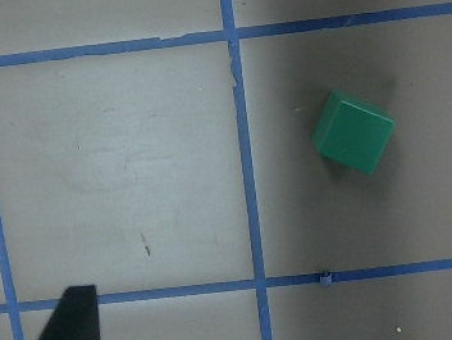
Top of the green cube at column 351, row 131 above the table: 2.1 inches.
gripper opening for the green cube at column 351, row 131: 2.2 inches.
